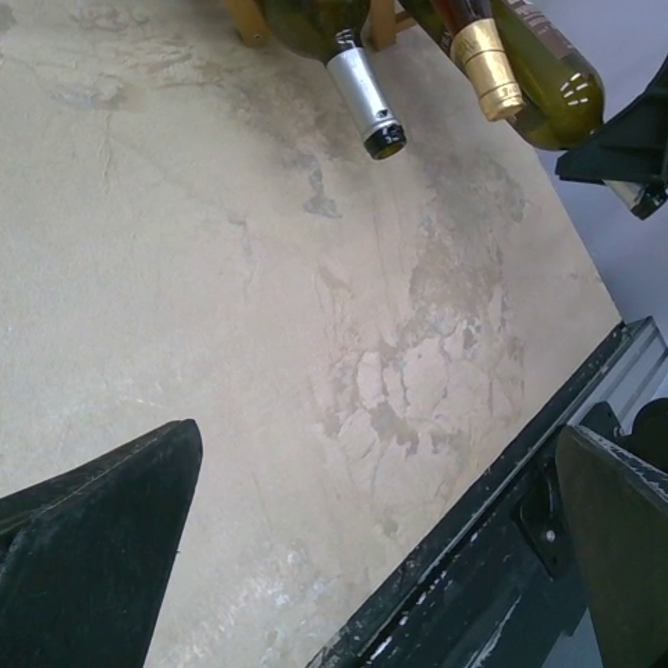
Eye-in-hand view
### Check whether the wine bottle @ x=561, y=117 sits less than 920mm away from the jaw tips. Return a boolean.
True

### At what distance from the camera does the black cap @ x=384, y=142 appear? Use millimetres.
396

